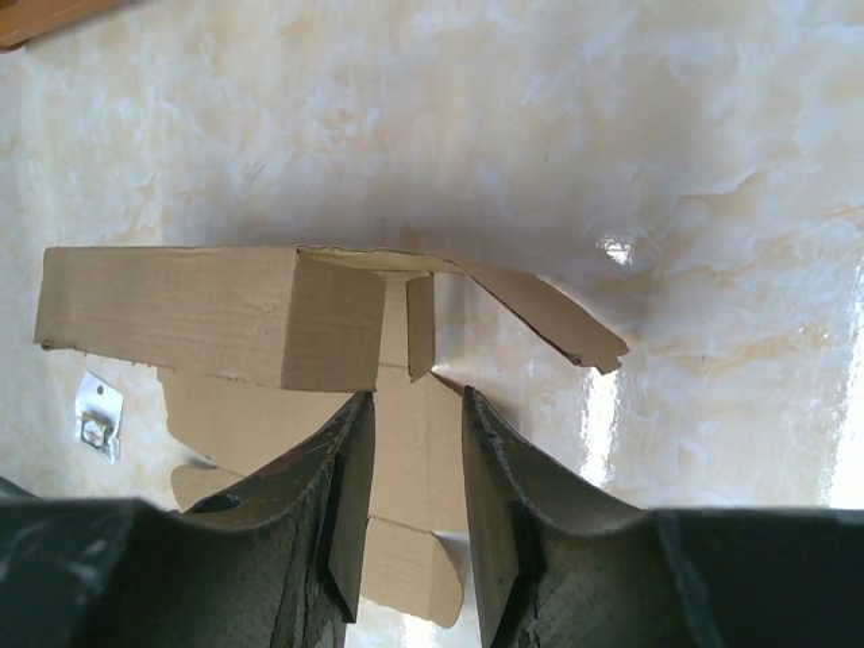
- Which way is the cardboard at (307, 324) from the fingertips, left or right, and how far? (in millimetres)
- Approximately 40 millimetres to the left.
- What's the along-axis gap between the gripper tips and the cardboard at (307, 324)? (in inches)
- I'd say 1.5 inches.
